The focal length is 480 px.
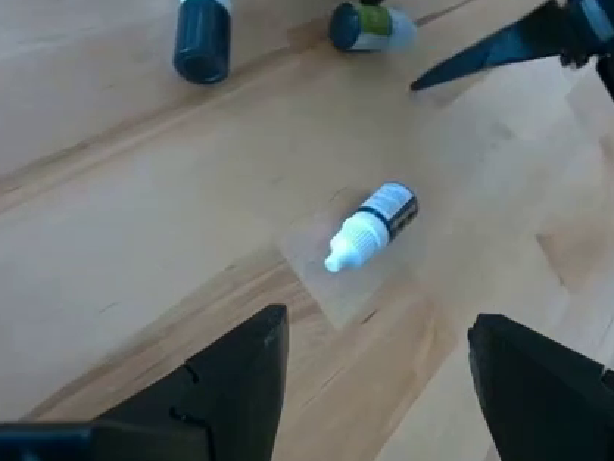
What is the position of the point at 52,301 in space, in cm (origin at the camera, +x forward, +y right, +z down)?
(13.4, -7.0, 2.0)

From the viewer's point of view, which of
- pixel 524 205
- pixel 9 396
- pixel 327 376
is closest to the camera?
pixel 9 396

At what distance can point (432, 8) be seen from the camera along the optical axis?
28.9 cm

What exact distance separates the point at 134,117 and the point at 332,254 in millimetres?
85

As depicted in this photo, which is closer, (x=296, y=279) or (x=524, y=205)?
(x=296, y=279)

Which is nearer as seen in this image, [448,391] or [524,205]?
[448,391]

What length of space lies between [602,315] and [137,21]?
0.312 meters

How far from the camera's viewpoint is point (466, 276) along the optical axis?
233 millimetres

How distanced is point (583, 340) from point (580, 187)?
0.117 meters

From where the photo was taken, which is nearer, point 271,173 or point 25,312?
point 25,312

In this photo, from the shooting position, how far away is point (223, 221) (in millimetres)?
170

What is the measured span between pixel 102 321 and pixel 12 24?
9.4 cm

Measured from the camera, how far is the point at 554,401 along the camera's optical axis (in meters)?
0.070

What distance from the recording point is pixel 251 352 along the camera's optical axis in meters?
0.079

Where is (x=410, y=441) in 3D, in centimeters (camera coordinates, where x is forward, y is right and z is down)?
(18.6, 4.2, 8.4)

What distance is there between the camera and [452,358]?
21.1 centimetres

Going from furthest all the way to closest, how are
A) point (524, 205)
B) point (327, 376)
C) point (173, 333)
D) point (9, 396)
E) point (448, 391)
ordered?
point (524, 205) > point (448, 391) > point (327, 376) > point (173, 333) > point (9, 396)

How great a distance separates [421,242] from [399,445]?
90 millimetres

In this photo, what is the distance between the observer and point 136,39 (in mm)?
172

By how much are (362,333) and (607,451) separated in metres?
0.131

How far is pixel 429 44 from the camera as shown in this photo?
0.897 ft

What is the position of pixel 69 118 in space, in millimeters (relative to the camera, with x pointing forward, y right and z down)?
(152, -72, -34)

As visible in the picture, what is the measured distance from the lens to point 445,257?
0.229 metres
